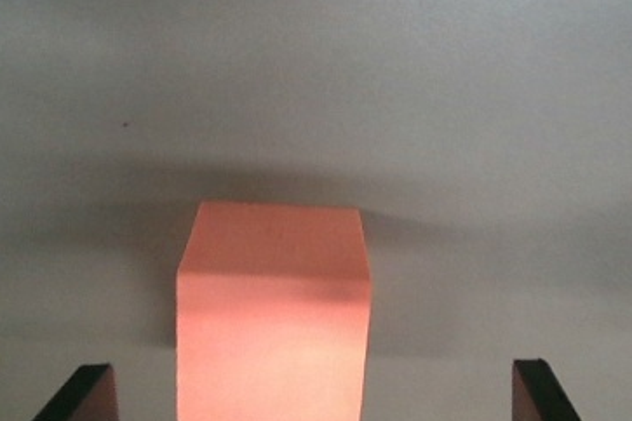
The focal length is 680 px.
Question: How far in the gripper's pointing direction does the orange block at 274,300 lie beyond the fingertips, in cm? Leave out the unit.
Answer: 5

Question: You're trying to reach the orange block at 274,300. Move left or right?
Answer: left

